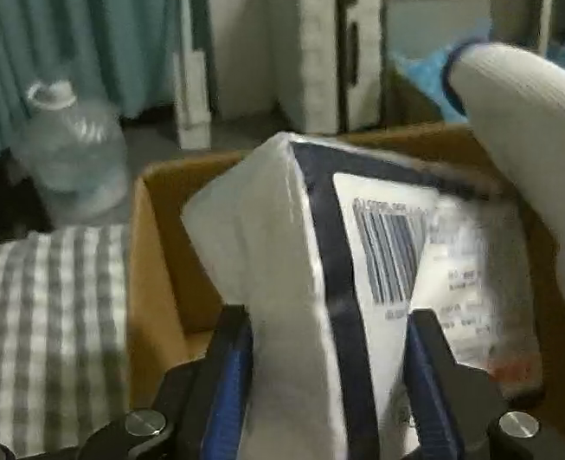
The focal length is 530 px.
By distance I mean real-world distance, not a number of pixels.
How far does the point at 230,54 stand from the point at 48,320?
1.725 m

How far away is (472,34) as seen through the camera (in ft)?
5.195

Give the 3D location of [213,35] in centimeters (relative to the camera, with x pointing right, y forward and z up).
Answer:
(-25.7, 183.0, 69.3)

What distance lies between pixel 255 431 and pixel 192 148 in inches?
70.90

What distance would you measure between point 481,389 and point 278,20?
67.83 inches

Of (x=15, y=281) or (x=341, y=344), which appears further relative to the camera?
(x=15, y=281)

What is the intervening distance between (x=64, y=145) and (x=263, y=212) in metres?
1.304

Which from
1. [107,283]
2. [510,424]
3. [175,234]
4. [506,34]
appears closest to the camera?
[510,424]

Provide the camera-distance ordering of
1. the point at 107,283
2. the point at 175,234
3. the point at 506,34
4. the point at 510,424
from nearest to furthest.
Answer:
the point at 510,424 < the point at 175,234 < the point at 107,283 < the point at 506,34

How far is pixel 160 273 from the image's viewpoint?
229 mm

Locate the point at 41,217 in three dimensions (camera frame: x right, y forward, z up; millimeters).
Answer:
(-705, 1456, 28)

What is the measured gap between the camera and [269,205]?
0.364 ft

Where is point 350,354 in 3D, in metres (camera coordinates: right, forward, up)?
(0.013, 0.105, -0.025)

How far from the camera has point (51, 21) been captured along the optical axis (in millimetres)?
1710

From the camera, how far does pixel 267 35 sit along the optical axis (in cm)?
184.1

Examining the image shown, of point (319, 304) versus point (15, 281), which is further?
point (15, 281)

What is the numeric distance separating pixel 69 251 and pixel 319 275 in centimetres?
28.1

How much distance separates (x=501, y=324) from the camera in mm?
140

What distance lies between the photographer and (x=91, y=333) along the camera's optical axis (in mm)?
289

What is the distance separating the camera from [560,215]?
0.446 ft

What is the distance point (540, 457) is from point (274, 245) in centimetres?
6.6

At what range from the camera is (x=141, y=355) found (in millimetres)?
160
